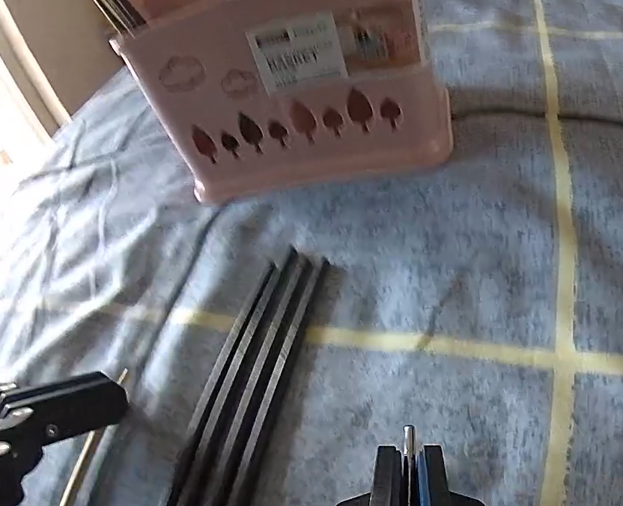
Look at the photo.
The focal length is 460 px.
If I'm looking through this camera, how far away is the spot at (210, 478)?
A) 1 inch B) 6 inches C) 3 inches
B) 6 inches
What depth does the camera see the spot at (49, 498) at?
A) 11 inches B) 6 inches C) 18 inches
B) 6 inches
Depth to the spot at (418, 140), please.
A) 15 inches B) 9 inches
B) 9 inches
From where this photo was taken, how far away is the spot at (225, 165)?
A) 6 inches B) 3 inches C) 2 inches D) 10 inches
D) 10 inches
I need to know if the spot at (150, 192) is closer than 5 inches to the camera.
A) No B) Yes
A) No
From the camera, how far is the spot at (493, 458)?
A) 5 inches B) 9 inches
A) 5 inches
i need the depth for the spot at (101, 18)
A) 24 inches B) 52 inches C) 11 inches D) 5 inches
B) 52 inches
